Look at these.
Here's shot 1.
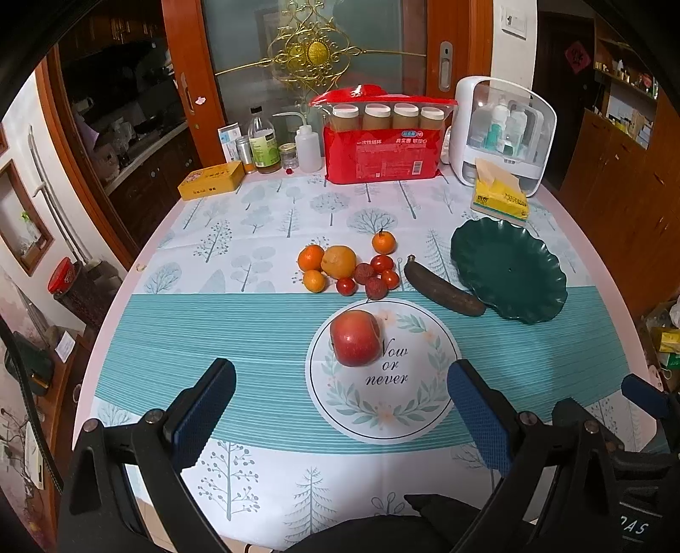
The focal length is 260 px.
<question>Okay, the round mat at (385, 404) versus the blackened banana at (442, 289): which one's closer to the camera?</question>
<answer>the round mat</answer>
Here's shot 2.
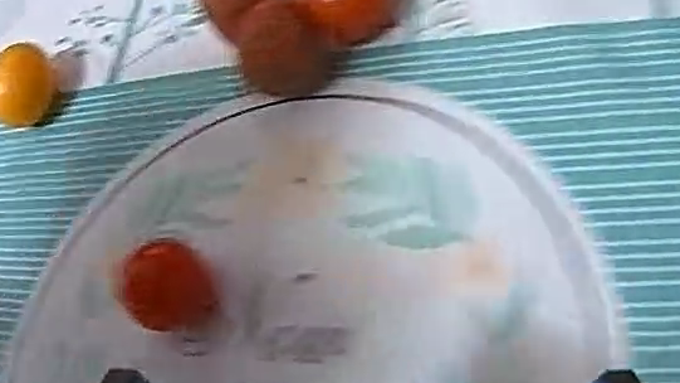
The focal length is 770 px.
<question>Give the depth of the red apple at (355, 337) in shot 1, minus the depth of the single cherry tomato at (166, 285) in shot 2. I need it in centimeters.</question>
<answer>7.1 centimetres</answer>
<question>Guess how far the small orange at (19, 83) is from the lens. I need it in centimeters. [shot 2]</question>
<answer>about 28.3 centimetres</answer>
